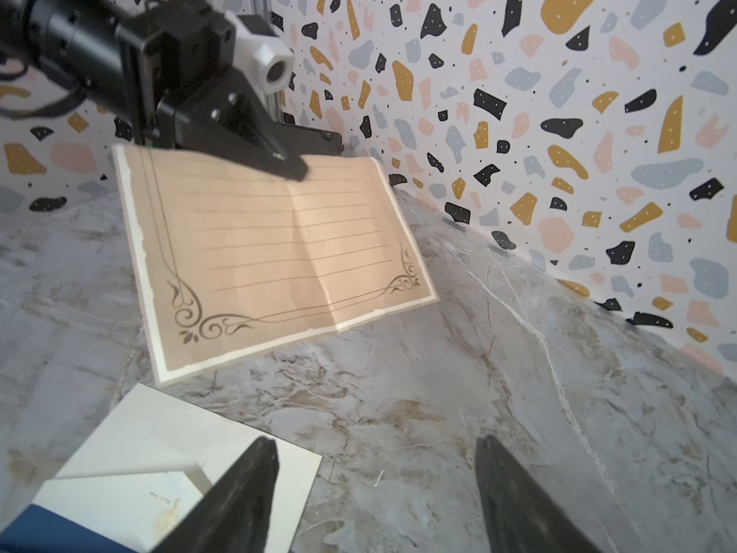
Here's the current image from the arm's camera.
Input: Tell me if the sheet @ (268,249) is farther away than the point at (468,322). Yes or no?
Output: no
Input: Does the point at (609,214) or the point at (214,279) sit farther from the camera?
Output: point at (609,214)
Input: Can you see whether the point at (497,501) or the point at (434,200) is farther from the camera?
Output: point at (434,200)
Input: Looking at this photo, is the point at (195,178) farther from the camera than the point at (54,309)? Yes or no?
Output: no
